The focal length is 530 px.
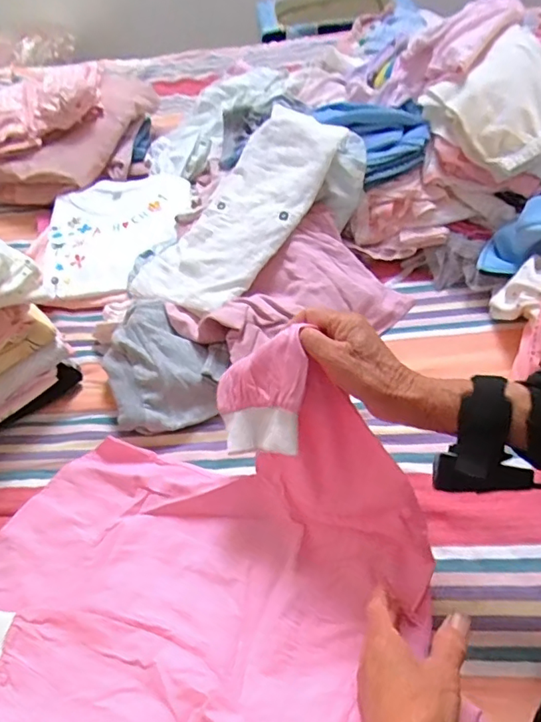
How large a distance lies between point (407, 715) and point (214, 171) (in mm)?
843

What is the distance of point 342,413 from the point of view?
0.465 meters

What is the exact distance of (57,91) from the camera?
2.979 ft

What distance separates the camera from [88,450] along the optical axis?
61.1cm

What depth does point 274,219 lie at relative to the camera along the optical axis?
0.682 metres

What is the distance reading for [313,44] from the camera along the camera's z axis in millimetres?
1337

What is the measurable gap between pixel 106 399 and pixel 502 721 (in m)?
0.511

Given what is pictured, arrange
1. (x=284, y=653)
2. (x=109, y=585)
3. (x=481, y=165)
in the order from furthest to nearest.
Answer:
(x=481, y=165)
(x=109, y=585)
(x=284, y=653)

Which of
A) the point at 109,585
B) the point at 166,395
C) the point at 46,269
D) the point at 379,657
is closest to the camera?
the point at 379,657

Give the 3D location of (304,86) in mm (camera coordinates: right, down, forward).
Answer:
(64, -522, 1008)

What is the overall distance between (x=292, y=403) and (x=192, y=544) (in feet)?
0.617

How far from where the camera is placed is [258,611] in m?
0.470

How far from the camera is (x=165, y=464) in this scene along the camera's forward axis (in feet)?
1.927

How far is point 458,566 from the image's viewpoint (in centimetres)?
48.2

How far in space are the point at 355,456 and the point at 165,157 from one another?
0.748 meters

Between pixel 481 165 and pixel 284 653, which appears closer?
pixel 284 653

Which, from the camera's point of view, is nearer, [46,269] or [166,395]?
[166,395]

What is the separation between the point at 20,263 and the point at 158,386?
200mm

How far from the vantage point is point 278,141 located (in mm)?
746

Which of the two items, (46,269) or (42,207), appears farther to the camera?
(42,207)

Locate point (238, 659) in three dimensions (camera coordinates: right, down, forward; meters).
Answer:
(-0.027, 0.251, 0.447)

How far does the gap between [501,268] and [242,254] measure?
32.7cm

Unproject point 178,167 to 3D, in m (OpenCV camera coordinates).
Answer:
(-0.171, -0.358, 0.984)
